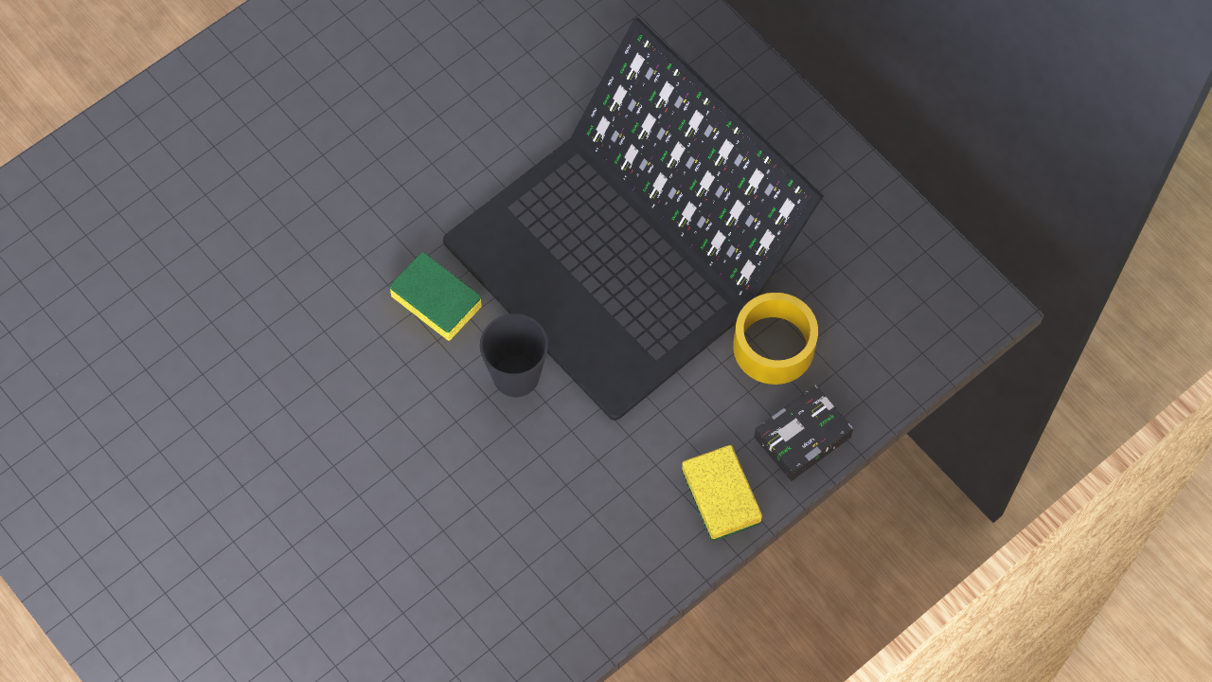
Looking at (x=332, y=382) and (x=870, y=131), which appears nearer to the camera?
(x=332, y=382)

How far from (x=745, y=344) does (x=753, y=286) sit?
0.252 ft

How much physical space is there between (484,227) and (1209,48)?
868 millimetres

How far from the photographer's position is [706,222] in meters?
2.640

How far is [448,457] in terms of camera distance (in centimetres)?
257.9

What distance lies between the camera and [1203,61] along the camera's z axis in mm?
2285

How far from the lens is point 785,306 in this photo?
2623 mm

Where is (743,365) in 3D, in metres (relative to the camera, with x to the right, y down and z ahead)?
(0.158, 0.028, 2.613)

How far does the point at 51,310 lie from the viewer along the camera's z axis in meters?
2.651

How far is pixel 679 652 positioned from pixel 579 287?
937mm

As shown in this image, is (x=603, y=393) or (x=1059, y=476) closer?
(x=603, y=393)

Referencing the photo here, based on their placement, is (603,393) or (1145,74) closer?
(1145,74)

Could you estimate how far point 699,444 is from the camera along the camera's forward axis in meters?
2.589

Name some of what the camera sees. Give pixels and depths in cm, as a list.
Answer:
- sponge (436,296): 263.2 cm

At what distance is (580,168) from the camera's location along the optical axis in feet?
8.924

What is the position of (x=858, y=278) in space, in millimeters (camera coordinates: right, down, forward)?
(296, -74, 2677)

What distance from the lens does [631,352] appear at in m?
2.622

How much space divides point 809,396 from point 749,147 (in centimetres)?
28.9
